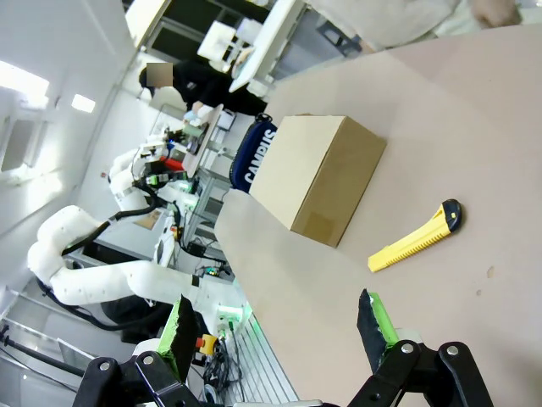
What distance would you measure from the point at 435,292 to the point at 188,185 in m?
2.460

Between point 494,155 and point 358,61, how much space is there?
440mm

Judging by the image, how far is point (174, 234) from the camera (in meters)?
2.535

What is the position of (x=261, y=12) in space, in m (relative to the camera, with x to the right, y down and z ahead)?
(-0.203, -4.068, 5.416)

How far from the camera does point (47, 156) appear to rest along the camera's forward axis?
10.162 feet

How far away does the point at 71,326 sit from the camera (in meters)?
2.998

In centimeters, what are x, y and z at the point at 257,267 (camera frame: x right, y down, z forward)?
(-3.2, 12.9, 69.9)

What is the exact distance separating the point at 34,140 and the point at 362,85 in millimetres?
3335

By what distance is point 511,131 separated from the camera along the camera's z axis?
252 mm

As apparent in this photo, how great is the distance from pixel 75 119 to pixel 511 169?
4680 mm

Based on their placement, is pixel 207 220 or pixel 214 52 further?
pixel 214 52

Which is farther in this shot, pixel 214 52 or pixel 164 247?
pixel 214 52

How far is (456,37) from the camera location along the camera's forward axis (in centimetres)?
35.6

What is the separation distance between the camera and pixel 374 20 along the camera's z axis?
1.592 ft

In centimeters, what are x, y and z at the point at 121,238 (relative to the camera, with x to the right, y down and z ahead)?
(-295.3, 54.4, 559.3)

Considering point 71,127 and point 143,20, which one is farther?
point 143,20

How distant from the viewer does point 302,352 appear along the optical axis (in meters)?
0.445

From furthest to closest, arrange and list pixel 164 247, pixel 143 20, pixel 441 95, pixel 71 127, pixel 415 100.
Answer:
pixel 143 20
pixel 71 127
pixel 164 247
pixel 415 100
pixel 441 95

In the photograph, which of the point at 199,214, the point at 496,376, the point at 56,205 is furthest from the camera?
the point at 56,205

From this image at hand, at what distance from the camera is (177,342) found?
0.377 ft

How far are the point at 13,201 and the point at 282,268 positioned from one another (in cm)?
336.1

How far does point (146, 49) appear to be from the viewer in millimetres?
5038

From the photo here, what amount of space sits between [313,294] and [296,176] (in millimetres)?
188
